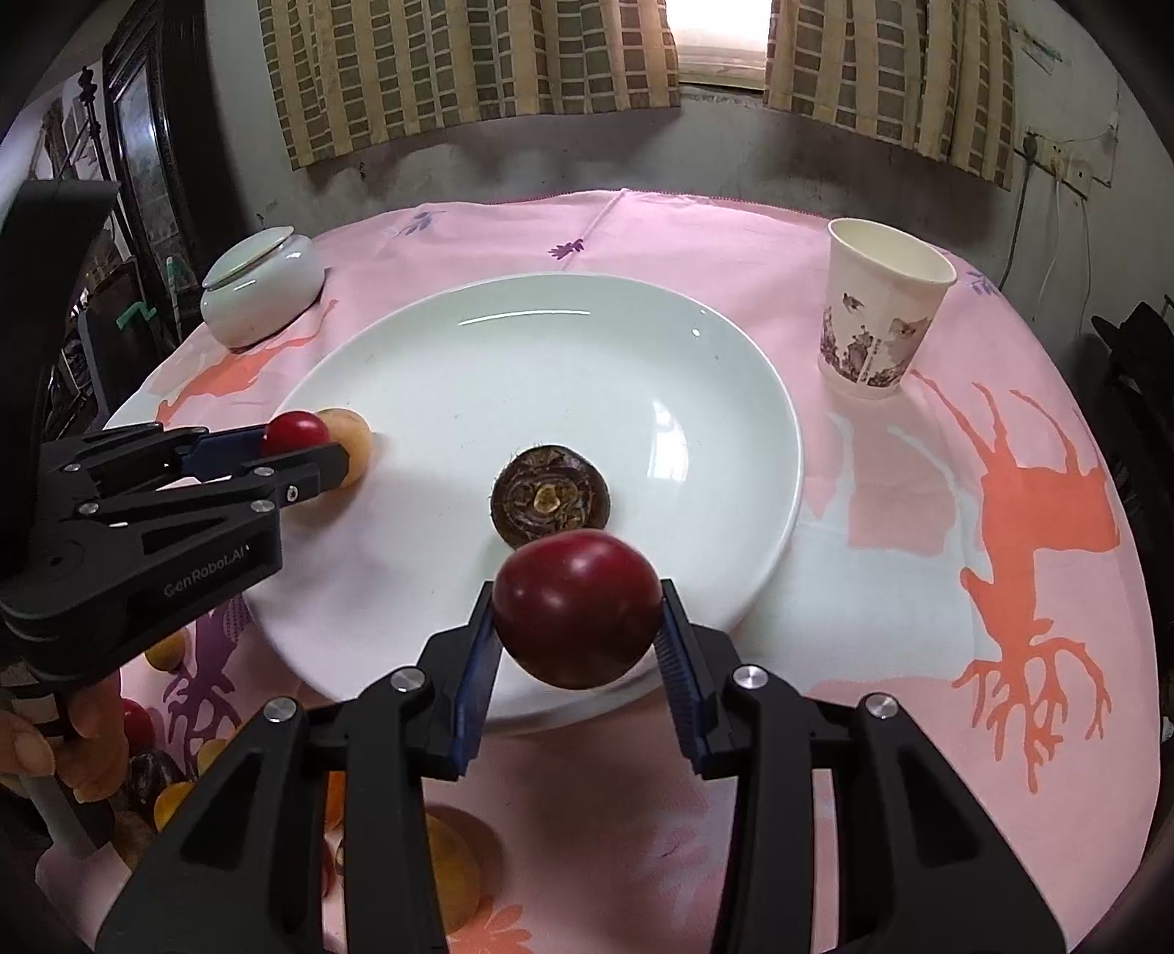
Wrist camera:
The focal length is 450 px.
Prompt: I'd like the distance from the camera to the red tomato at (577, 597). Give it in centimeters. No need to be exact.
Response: 9 cm

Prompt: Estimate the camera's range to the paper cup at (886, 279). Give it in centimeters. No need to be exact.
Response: 15 cm

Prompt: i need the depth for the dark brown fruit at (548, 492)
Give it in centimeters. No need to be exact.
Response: 16 cm

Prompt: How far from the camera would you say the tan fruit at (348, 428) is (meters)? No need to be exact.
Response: 0.19 m

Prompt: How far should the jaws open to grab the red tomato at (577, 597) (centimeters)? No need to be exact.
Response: 4 cm

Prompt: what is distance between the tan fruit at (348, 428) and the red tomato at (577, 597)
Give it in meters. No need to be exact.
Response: 0.15 m

